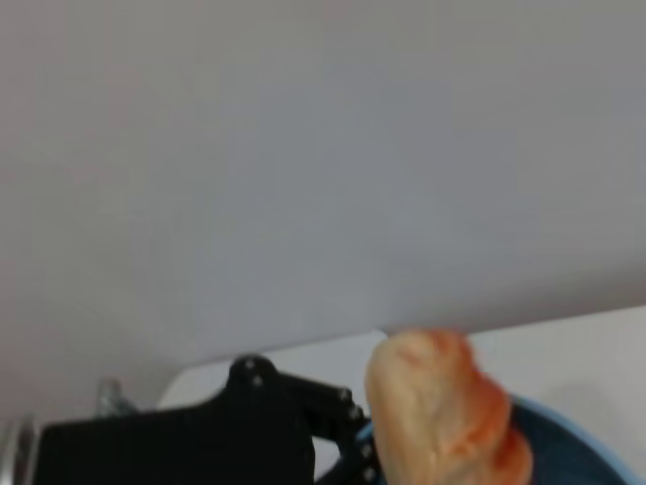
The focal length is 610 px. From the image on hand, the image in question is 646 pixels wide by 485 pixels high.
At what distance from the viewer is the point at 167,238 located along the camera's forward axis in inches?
21.37

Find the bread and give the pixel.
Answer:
(434, 414)

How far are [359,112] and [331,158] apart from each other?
46 mm

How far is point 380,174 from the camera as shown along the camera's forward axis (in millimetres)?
421

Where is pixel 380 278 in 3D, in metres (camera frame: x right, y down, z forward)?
(0.042, 0.029, 0.506)

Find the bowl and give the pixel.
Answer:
(570, 449)

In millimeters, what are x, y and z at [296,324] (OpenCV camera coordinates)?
(-32, 78, 588)

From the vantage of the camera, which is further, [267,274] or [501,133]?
[267,274]

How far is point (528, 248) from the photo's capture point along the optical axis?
1.440 feet

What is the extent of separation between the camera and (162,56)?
38.6 cm

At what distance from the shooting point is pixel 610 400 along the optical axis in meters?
0.371

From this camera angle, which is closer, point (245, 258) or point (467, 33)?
point (467, 33)

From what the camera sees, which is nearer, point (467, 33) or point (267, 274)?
point (467, 33)

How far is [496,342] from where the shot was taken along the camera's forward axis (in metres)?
0.457

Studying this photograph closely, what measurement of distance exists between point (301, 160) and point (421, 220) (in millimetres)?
98

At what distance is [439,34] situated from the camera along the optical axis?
0.330m

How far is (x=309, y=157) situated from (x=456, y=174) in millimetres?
101

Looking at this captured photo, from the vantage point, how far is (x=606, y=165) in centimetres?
36.8

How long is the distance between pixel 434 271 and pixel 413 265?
1.7 centimetres
